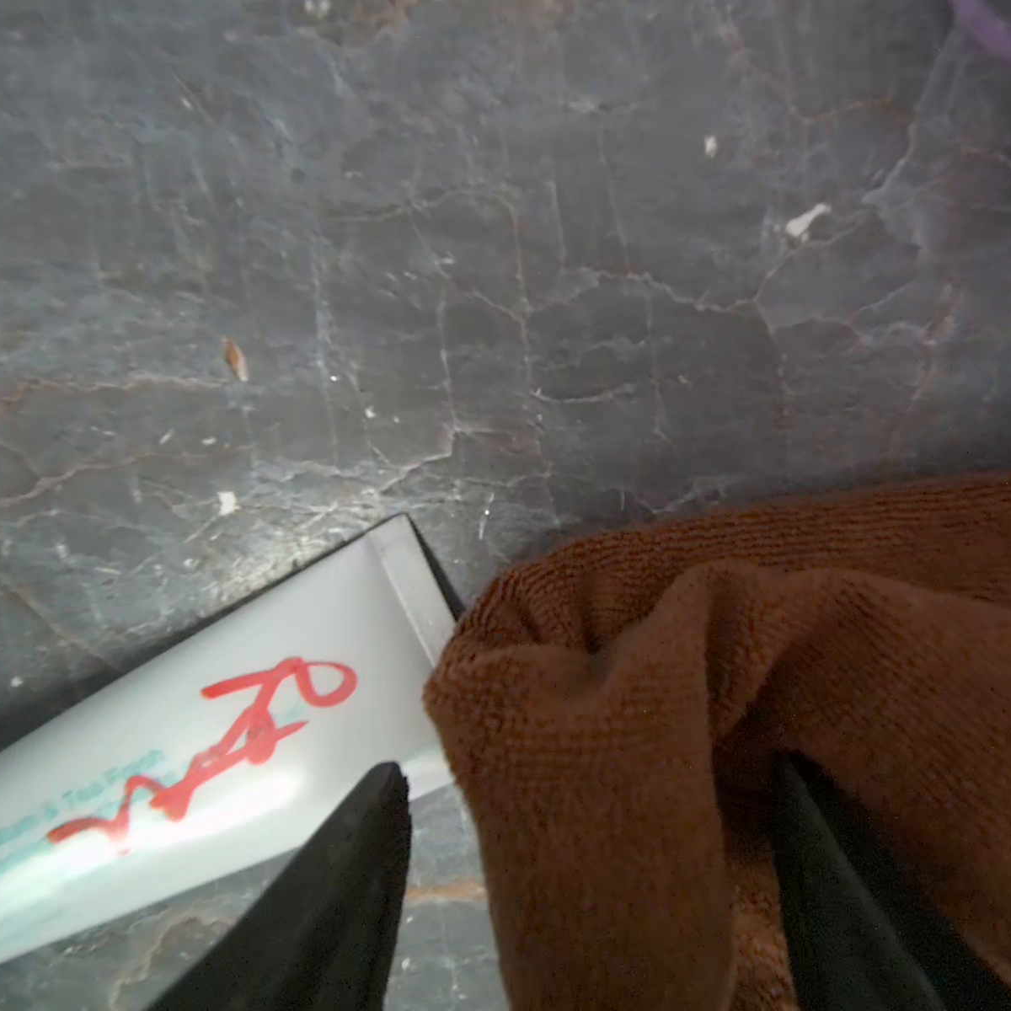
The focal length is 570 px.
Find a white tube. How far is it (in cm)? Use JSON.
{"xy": [195, 770], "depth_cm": 10.3}
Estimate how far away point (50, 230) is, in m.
0.095
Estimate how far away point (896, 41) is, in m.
0.090
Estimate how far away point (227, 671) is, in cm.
10.5
